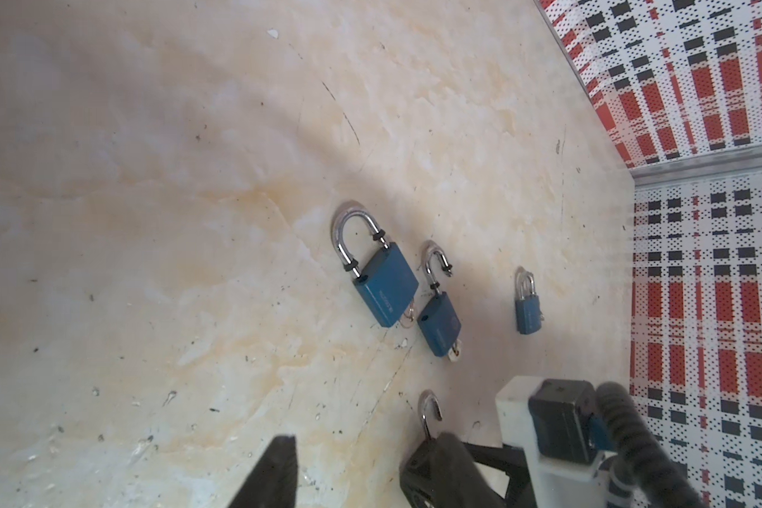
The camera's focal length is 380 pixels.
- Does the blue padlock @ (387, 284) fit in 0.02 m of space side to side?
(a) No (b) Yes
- (a) No
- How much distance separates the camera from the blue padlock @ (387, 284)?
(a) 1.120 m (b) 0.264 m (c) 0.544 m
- (b) 0.264 m
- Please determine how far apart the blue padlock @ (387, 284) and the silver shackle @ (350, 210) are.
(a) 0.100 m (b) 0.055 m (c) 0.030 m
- (b) 0.055 m
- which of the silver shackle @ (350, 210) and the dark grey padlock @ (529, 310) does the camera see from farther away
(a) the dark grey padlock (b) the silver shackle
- (a) the dark grey padlock
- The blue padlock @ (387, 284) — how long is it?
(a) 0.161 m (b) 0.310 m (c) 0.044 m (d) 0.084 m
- (d) 0.084 m
